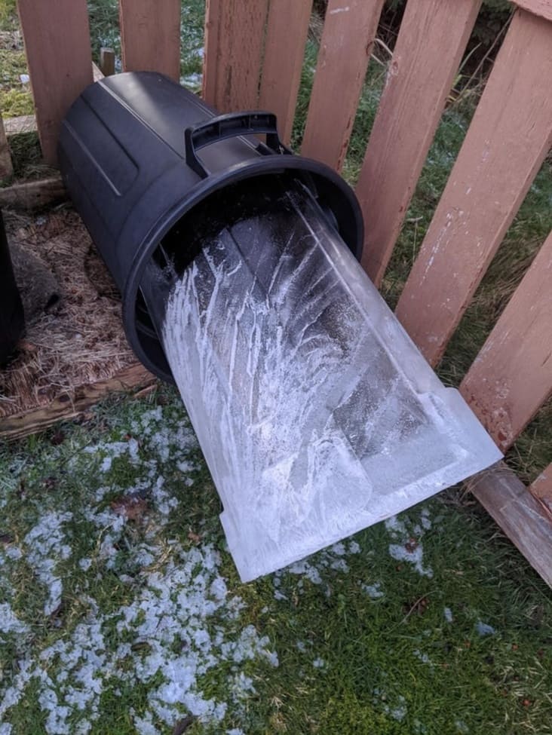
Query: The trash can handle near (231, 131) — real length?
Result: About 0.18m
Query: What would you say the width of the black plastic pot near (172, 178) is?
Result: About 0.59m
